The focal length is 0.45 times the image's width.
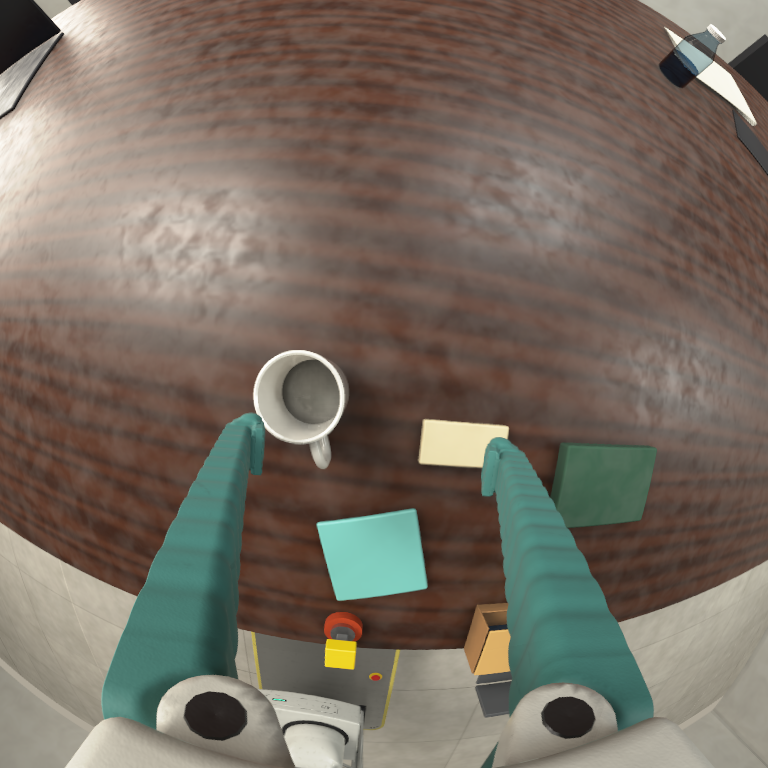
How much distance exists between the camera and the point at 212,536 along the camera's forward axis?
0.292ft

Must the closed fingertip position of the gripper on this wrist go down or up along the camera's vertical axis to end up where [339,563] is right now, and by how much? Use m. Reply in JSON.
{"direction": "down", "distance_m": 0.179}

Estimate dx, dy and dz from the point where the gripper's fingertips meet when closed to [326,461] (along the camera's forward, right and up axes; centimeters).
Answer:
(5.5, -5.1, -2.0)

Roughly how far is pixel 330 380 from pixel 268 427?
4.34 inches

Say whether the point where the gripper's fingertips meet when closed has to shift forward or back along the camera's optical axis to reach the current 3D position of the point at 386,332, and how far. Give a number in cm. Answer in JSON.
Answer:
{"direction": "forward", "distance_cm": 12.0}

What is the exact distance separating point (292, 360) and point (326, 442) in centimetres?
10.1

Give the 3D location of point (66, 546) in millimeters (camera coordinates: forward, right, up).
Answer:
(412, -603, -309)

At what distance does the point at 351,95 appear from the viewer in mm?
401

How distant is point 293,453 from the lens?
0.419 m

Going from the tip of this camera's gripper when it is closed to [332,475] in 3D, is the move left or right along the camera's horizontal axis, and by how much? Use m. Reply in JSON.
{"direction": "left", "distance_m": 0.056}

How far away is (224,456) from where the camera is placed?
0.176 meters

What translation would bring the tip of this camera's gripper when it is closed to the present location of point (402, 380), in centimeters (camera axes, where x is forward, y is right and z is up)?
(12.3, 3.1, 6.4)

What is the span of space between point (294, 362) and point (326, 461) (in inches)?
4.69

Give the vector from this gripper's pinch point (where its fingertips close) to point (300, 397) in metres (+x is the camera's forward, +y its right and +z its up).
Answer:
(0.114, -0.092, 0.044)

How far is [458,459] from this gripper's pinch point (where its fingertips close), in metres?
0.156

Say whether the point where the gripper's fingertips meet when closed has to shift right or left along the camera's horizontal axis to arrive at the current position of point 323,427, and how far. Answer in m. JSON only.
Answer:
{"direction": "left", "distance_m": 0.057}

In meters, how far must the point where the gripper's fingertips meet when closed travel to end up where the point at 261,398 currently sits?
0.129

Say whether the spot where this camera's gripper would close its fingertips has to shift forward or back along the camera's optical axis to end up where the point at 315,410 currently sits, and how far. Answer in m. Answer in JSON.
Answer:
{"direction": "forward", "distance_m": 0.115}

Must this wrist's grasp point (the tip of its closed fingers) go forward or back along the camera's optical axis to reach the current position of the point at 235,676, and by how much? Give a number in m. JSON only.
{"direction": "back", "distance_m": 0.241}

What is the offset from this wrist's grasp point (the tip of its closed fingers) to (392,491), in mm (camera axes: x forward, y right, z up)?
(128, 19, -75)
